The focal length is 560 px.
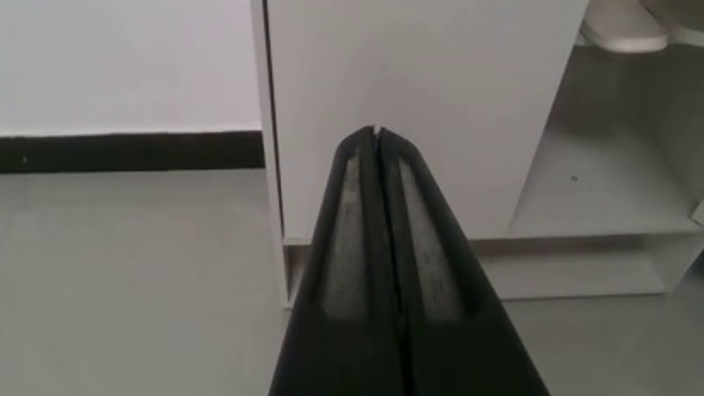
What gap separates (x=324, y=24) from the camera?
15.19 inches

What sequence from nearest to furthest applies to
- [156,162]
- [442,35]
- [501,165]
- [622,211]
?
[442,35], [501,165], [622,211], [156,162]

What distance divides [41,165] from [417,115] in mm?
598

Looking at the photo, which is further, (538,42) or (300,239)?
(300,239)

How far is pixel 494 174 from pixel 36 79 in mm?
580

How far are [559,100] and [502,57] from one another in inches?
14.31

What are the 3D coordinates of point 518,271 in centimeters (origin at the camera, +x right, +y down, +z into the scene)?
(20.1, 8.9, 69.8)

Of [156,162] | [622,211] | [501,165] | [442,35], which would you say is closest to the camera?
[442,35]

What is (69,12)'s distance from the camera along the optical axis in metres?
0.64

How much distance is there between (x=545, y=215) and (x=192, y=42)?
46.1cm

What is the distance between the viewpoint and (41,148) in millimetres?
766

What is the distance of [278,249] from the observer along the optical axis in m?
0.56

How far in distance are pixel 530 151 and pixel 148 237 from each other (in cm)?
49.9

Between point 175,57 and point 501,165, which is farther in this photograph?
point 175,57

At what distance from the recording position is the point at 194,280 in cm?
70.3

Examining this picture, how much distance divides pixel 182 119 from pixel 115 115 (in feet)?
0.29

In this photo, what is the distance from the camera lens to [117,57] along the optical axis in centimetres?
68.4

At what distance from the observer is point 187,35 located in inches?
26.37

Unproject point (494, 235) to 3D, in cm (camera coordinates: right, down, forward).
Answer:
(14.3, 3.7, 57.7)

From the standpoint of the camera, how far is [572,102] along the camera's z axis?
0.75 m

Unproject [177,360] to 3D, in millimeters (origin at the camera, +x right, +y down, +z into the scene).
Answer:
(-198, 183, 636)

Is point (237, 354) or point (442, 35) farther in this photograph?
point (237, 354)

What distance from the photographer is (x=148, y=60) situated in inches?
27.20
